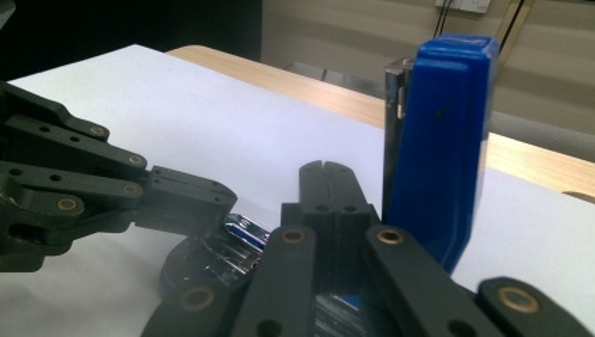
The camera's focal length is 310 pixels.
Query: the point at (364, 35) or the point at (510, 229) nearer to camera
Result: the point at (510, 229)
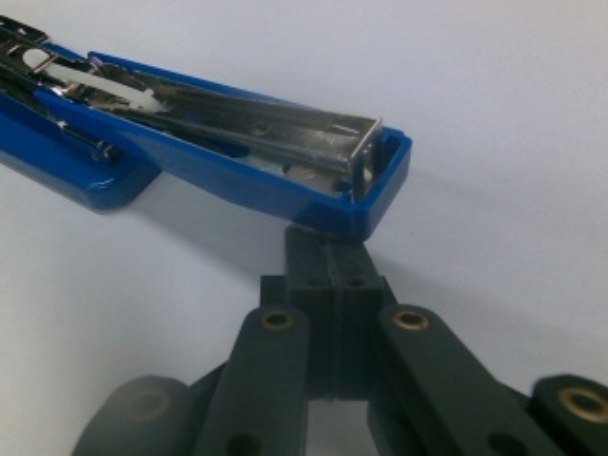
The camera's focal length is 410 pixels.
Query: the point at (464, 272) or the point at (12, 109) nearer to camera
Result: the point at (464, 272)
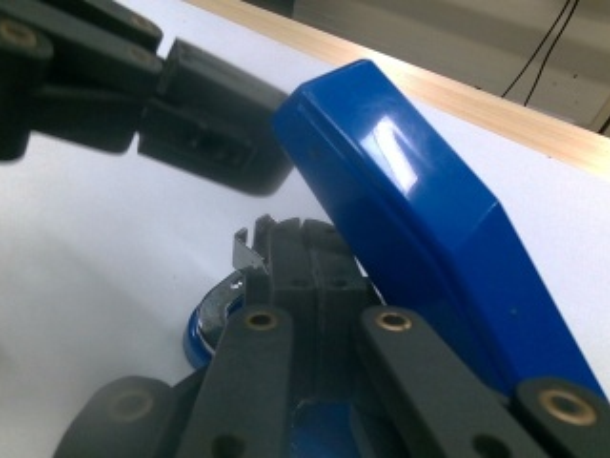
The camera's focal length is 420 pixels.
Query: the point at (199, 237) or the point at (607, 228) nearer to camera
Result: the point at (199, 237)
